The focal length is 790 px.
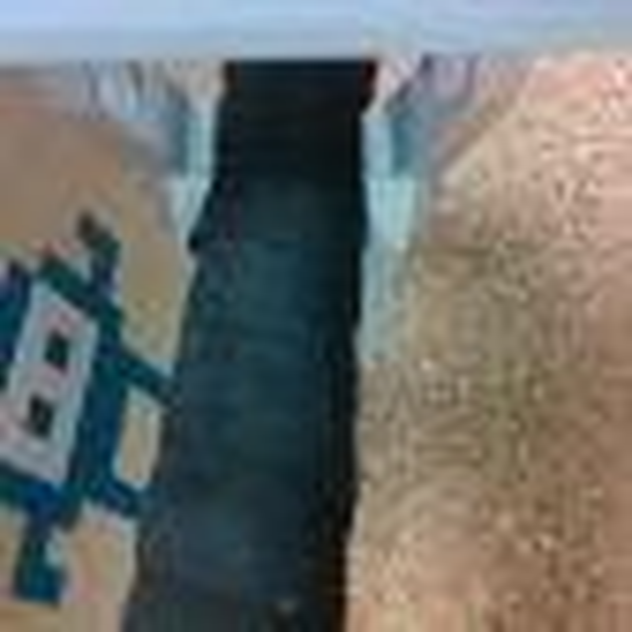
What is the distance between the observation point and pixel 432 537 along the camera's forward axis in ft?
0.816

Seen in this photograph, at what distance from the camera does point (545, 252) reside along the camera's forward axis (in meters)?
0.280

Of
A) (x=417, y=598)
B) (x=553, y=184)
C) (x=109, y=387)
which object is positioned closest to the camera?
(x=109, y=387)

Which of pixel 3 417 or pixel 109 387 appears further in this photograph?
pixel 109 387

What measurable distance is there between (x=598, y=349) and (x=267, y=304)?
16.2cm

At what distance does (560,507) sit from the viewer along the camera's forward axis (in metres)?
0.240

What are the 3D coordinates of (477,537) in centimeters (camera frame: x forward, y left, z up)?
(24.4, -4.7, -6.8)

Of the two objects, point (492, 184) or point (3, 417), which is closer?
point (3, 417)

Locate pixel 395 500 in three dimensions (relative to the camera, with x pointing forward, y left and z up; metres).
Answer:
(0.258, -0.023, -0.060)

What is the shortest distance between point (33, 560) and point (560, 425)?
168 mm

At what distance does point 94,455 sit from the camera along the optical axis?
154 millimetres

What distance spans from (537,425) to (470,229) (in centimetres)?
8.0

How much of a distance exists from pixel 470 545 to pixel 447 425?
0.040m

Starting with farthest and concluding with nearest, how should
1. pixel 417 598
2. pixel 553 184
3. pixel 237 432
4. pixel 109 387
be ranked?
1. pixel 553 184
2. pixel 417 598
3. pixel 109 387
4. pixel 237 432

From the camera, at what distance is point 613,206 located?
0.279 m

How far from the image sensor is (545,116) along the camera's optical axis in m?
0.306

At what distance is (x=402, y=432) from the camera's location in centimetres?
26.8

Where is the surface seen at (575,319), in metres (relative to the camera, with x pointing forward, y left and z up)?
(0.265, -0.084, -0.001)

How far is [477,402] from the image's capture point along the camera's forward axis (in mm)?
264

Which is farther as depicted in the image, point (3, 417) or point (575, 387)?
point (575, 387)

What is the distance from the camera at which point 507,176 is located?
299 millimetres

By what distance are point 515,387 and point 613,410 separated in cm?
3.1

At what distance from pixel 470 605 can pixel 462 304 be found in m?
0.101
